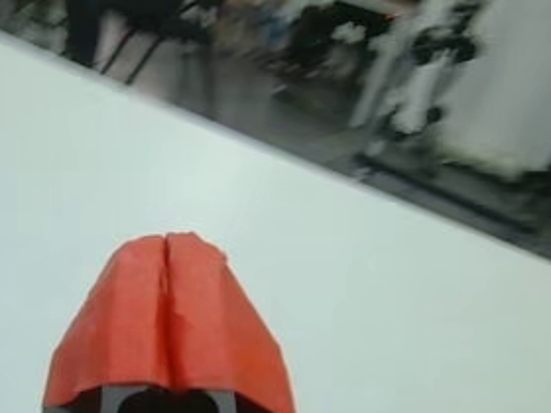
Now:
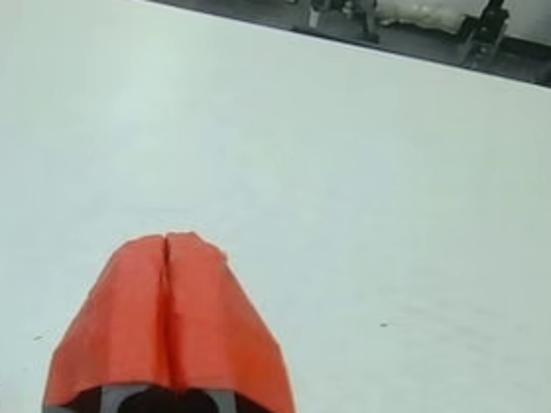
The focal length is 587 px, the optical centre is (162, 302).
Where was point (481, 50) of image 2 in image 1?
[536, 202]
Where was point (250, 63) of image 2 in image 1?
[307, 213]
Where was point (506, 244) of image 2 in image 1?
out of view
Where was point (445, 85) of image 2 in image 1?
[493, 266]
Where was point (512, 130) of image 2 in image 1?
out of view
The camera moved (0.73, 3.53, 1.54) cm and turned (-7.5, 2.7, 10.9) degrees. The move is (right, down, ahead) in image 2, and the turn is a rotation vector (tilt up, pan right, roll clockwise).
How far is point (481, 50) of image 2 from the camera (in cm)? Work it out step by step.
Match in image 1: (536, 202)
Lens distortion: small
Corrected for the turn = (536, 202) rotated by (7.5, -2.7, -10.9) degrees = (479, 57)
Shift in y = 57 − 50 = 7 px, too small to triangulate
Estimated depth ≈ 290.6 cm
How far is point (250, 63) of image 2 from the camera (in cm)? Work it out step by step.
Match in image 1: (307, 213)
Lens distortion: small
Corrected for the turn = (307, 213) rotated by (7.5, -2.7, -10.9) degrees = (255, 110)
Shift in y = 110 − 63 = 47 px
Pixels from centre = 110 − 302 = -192 px
Depth = (focal length × move down − pixels from centre × move ahead) ÷ shift = (587 × 3.53 − (-192) × 1.54) ÷ 47 = (2072.11 − (-295.68)) ÷ 47 = 2367.79 ÷ 47 = 50.4 cm
